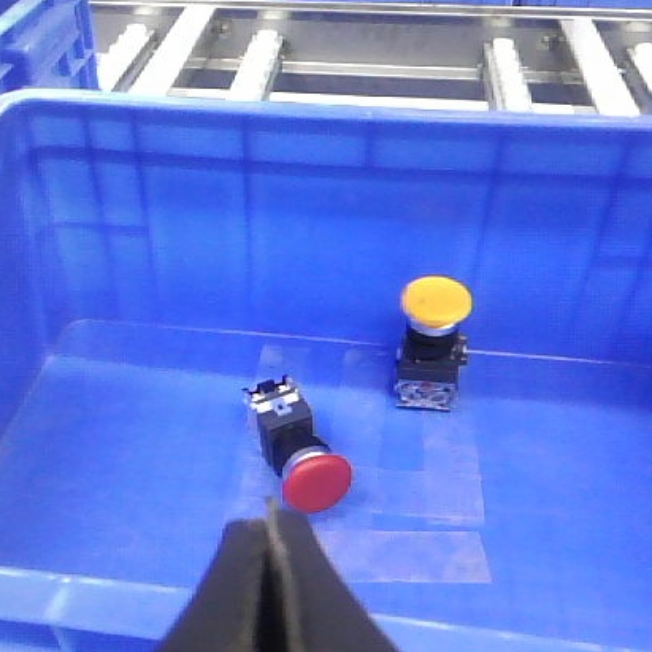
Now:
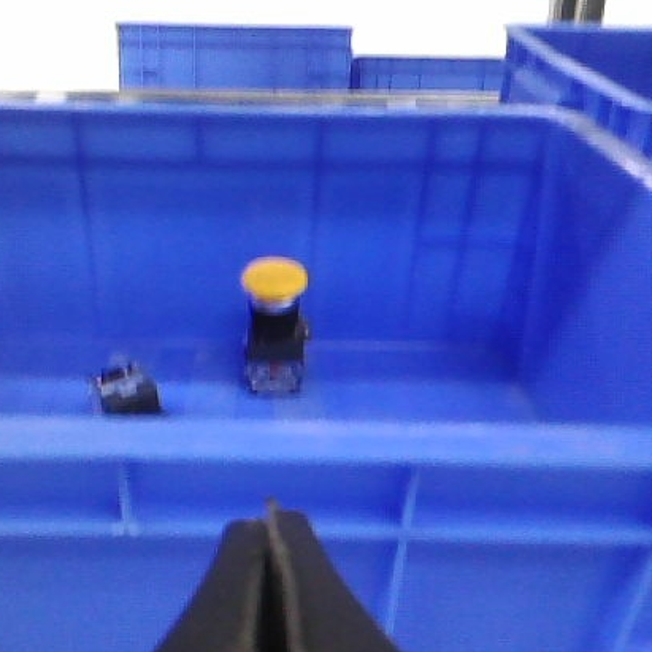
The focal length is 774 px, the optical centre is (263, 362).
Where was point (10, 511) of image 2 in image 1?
out of view
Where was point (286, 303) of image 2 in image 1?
[446, 327]
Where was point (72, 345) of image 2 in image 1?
[225, 332]
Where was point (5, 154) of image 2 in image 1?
[173, 155]
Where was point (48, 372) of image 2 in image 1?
[203, 363]
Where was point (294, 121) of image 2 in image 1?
[474, 132]
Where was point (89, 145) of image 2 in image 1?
[256, 147]
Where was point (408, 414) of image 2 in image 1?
[564, 442]
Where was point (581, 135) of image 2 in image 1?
out of view
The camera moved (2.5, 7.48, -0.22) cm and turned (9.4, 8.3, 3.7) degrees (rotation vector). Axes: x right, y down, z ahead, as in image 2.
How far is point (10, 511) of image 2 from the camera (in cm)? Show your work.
Match in image 1: out of view, so can't triangulate
Depth ≈ 18.5 cm
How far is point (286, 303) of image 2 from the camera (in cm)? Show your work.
Match in image 1: (446, 327)
Lens distortion: small
Without the rotation = (446, 327) rotated by (-9.4, -8.3, -3.7) degrees = (333, 446)
Shift in y = 446 - 303 = 143 px
Pixels from centre = 446 - 362 = 84 px
Depth = (focal length * move down - pixels from centre * move ahead) / shift = (774 * 7.48 - 84 * (-0.22)) / 143 = (5789.52 - (-18.48)) / 143 = 5808 / 143 = 40.6 cm
